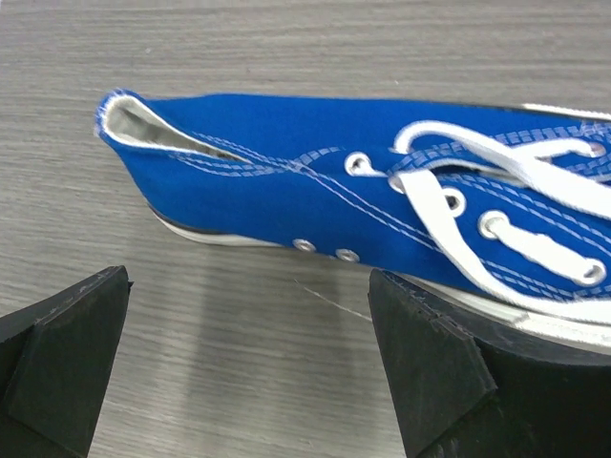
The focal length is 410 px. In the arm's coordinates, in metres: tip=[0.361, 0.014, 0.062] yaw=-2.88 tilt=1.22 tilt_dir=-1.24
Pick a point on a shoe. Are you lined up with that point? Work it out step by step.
Shoe: pixel (492, 200)
Where the gripper would land if lowered straight down: (267, 303)
Error right in the picture ≈ 0.083 m
Error up in the picture ≈ 0.019 m
Picture right, in the arm's axes = (cos(yaw), sin(yaw)) = (cos(-2.88), sin(-2.88)) = (-0.966, -0.259)
Picture up, in the arm's axes = (-sin(yaw), cos(yaw)) = (0.259, -0.966)
Move = error right × picture right + error up × picture up = 0.083 × (-0.966, -0.259) + 0.019 × (0.259, -0.966) = (-0.075, -0.040) m
New position = tip + move = (0.361, 0.014) + (-0.075, -0.040) = (0.286, -0.026) m
Length of the move = √((-0.075)² + (-0.040)²) = 0.085 m
Lined up (within 0.02 m)? 0.085 ≥ 0.02, so no
